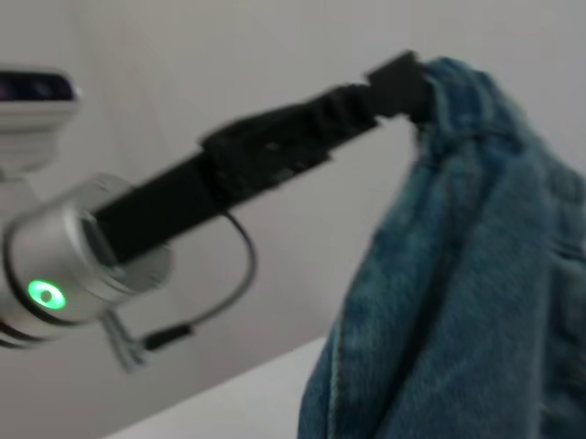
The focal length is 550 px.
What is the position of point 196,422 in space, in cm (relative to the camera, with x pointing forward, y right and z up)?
(59.2, -10.9, -21.4)

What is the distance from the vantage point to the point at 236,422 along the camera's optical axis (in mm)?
570

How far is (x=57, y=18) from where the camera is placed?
0.916m

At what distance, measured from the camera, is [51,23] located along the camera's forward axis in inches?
35.93

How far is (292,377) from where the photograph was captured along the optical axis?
641mm

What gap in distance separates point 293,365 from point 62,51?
2.109ft

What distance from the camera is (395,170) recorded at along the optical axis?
0.535m

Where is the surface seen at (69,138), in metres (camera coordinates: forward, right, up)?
(0.928, -0.382, 0.137)

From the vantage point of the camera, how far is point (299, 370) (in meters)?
0.653

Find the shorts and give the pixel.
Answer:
(458, 274)

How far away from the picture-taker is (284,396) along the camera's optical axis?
0.599m

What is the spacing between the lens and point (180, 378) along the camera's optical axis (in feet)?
3.171
